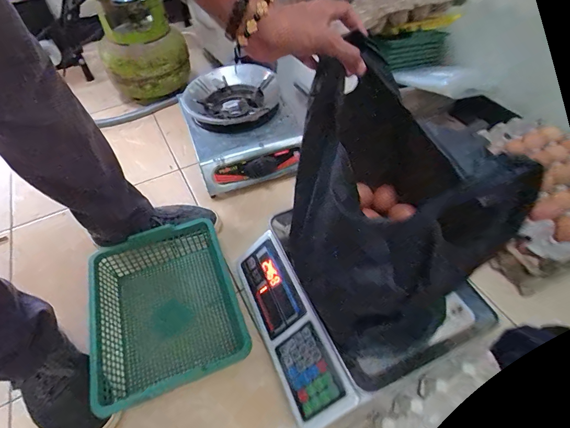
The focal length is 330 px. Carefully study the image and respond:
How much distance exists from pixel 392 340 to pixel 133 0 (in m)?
1.052

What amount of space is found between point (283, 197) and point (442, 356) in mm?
509

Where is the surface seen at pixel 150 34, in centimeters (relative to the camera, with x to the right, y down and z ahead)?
(-37.3, -50.0, 91.7)

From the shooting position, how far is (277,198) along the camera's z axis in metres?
0.858

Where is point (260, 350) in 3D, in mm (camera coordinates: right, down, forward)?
(-43, 236, 571)

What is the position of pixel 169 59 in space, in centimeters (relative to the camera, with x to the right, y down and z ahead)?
(-35.1, -46.7, 99.9)

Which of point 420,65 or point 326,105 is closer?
point 326,105

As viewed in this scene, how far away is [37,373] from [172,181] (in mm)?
509

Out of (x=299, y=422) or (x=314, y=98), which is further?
(x=299, y=422)

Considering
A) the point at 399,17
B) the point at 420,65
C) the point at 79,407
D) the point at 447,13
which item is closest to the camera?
the point at 79,407

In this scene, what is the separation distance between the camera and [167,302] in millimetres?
642

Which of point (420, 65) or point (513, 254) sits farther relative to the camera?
point (420, 65)

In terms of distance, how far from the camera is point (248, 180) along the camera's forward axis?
78.1 cm

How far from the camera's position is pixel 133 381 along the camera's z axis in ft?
1.758

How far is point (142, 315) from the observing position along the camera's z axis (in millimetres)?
624

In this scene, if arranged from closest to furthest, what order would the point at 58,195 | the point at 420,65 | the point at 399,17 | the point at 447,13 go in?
the point at 58,195 → the point at 447,13 → the point at 399,17 → the point at 420,65

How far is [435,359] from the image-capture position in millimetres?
457

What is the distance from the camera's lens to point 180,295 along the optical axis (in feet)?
2.132

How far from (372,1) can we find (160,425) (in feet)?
3.179

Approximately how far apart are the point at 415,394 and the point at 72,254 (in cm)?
81.3

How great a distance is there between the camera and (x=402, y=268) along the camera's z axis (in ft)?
1.569

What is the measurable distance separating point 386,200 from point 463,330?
0.221m

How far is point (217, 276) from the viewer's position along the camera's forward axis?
0.657 metres
